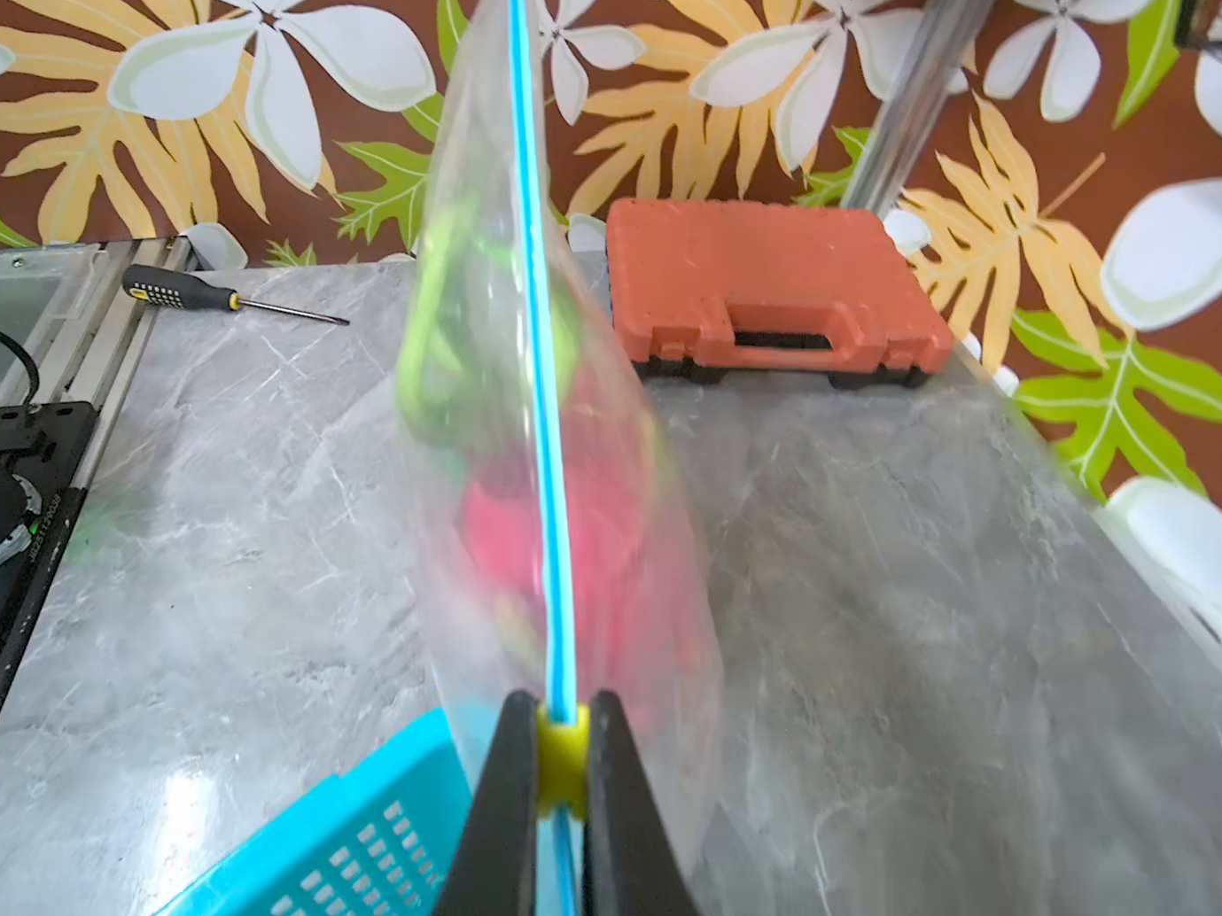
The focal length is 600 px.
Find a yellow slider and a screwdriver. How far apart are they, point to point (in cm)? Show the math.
Yellow slider: at (563, 764), depth ≈ 8.4 cm
Screwdriver: at (204, 298), depth ≈ 51.7 cm
Offset across the image ≈ 32.9 cm
Depth offset = 51.7 - 8.4 = 43.3 cm
Distance = sqrt(offset across the image^2 + depth offset^2) = sqrt(32.9^2 + 43.3^2) = 54.4 cm
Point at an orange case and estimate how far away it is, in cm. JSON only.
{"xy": [767, 291], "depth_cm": 49.7}
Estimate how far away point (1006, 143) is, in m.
0.53
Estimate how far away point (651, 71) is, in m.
0.56
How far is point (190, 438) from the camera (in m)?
0.44
